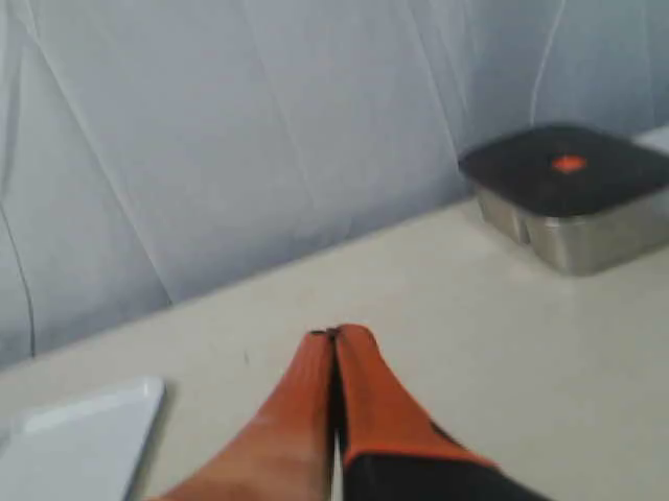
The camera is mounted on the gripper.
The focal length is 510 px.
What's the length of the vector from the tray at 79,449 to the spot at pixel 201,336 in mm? It's about 170 millimeters.
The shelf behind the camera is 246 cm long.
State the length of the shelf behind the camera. 246 cm
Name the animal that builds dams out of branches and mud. The beaver builds dams out of branches and mud.
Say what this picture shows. An orange gripper reaches over a pale tabletop that holds a silver container with a black top and a flat white object, with a light grey sheet behind.
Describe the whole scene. A pale beige tabletop stretches across the view, with a creased light grey sheet hanging behind it. A silver container with a black top and a reddish-orange spot sits on the right, and a flat white object lies at the lower left. The orange fingers of a gripper come in from the bottom edge, and the image is slightly blurry.
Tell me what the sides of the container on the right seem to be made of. They seem to be made of metal.
